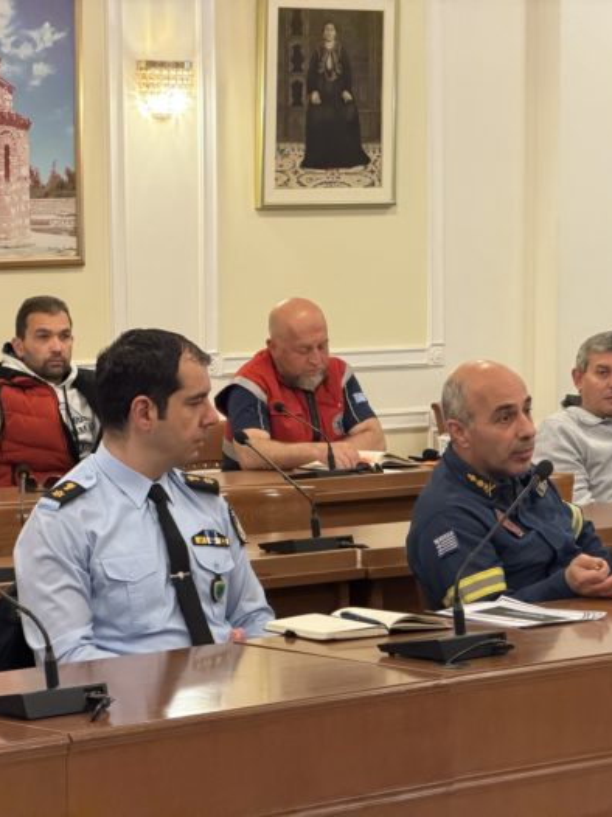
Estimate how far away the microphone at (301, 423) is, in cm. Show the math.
Opposite edges: (272, 436), (338, 436)
True span across the line of sight ≈ 18.0 cm
Span in the image = 338 − 272 = 66 px
Focal length ≈ 3150 px
Distance from the camera = focal length × true span ÷ span in the image = 3150 × 18.0 ÷ 66 = 859.1 cm
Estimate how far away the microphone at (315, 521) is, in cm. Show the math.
Opposite edges: (235, 433), (342, 548)
True span across the line of sight ≈ 35.4 cm
Span in the image = √((342 − 235)² + (548 − 433)²) = 157 px
Distance from the camera = focal length × true span ÷ span in the image = 3150 × 35.4 ÷ 157 = 710.3 cm
